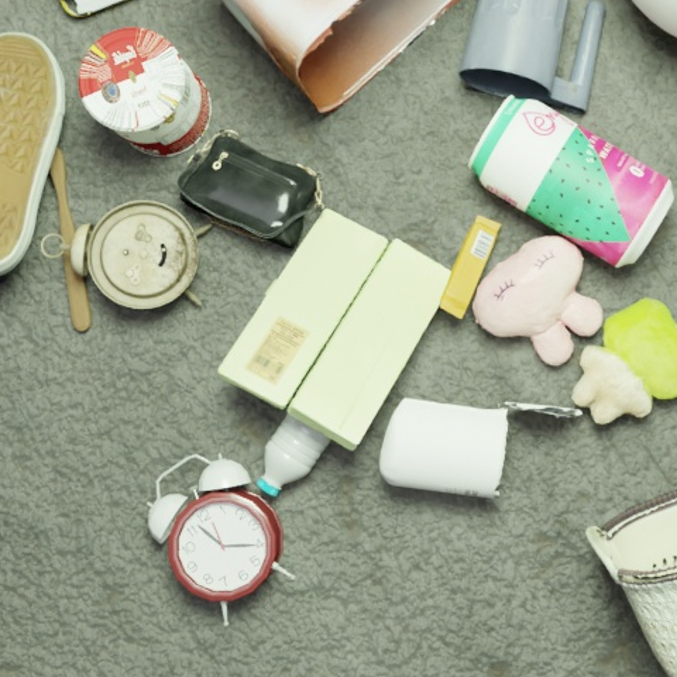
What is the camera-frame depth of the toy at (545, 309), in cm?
112.8
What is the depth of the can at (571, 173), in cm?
111.7
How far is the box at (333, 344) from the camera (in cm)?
110.3
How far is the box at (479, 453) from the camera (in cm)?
109.9
